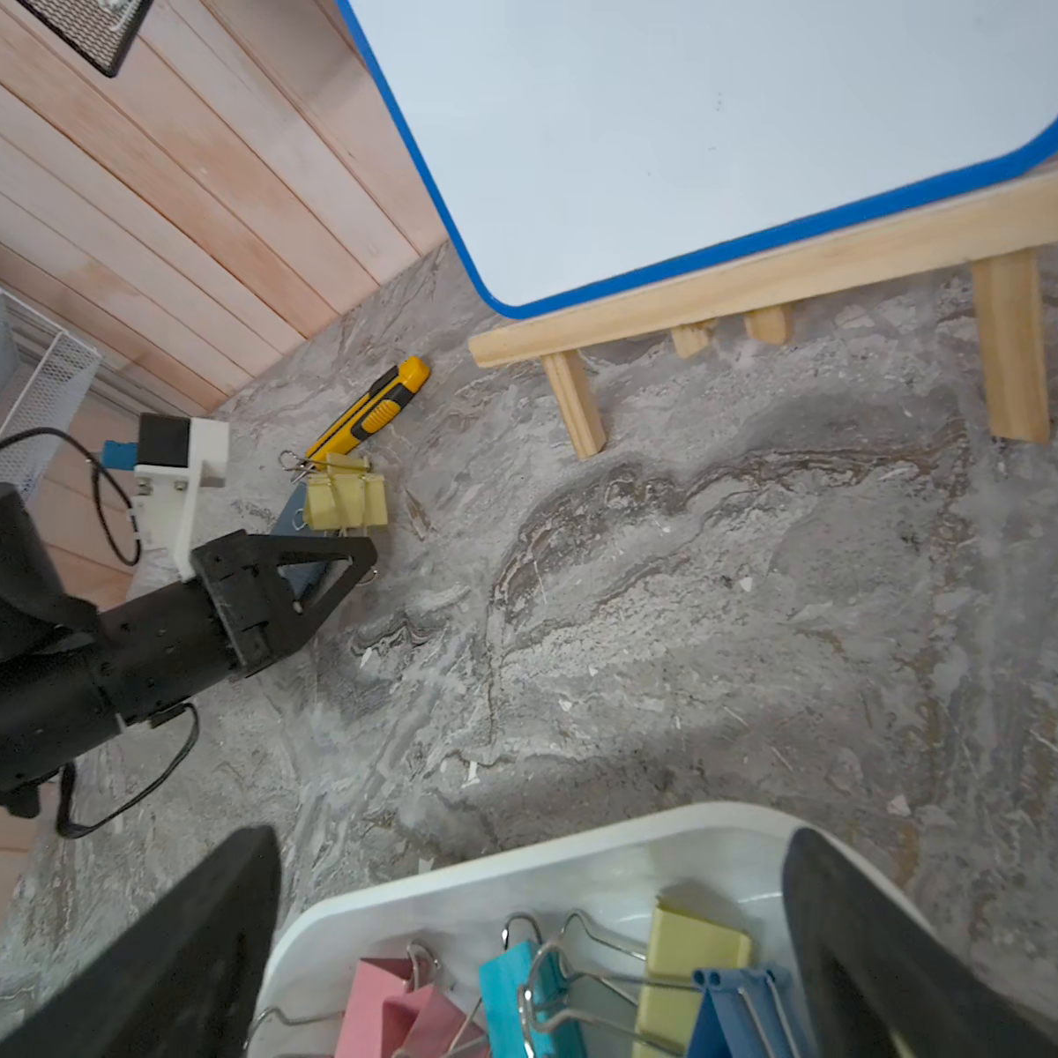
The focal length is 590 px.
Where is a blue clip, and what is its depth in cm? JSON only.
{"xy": [742, 997], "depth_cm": 15.9}
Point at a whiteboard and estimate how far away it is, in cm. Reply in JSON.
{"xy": [630, 141], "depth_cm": 20.4}
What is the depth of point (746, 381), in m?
0.289
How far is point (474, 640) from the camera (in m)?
0.332
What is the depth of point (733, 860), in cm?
17.8
